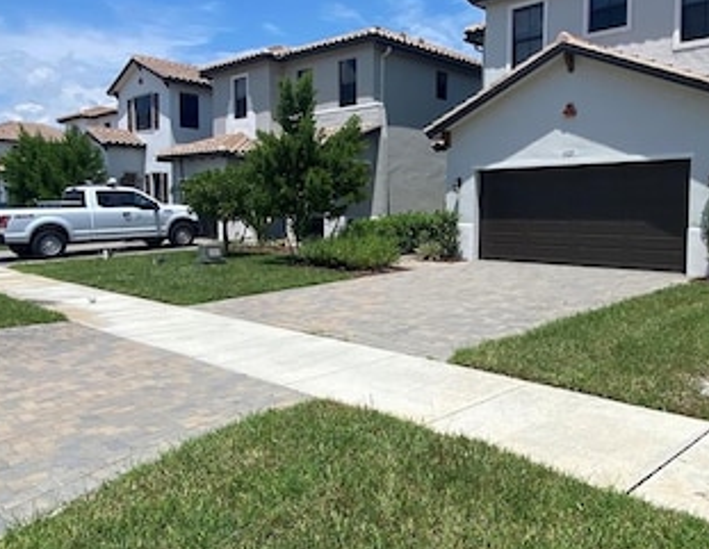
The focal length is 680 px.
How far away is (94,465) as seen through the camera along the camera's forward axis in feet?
15.8

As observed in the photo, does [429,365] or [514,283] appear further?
[514,283]

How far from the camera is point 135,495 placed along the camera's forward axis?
422 centimetres

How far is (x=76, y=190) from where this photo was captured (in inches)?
834

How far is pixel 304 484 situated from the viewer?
14.2 feet

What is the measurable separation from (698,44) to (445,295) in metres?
8.68

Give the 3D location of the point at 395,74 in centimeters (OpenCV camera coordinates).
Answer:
(134, -654, 2167)

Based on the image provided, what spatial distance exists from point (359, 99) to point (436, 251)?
22.8 ft

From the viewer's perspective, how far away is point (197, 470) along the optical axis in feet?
15.0

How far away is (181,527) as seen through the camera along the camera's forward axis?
3831 mm

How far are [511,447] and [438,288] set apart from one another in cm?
800

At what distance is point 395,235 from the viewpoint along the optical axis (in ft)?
60.4

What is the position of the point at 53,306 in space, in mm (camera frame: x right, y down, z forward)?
(-5057, 503, 11685)

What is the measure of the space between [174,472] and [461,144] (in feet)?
46.5

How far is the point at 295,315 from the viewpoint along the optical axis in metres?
10.3

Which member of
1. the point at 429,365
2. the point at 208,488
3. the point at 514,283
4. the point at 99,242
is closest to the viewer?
the point at 208,488

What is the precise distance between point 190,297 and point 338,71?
12923 millimetres

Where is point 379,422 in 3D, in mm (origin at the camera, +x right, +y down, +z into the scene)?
(202, 1150, 5461)

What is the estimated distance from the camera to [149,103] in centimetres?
3068

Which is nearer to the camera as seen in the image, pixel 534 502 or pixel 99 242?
pixel 534 502

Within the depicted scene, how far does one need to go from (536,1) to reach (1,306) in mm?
14564

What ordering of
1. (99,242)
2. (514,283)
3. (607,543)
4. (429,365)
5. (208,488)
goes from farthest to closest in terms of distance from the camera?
(99,242)
(514,283)
(429,365)
(208,488)
(607,543)
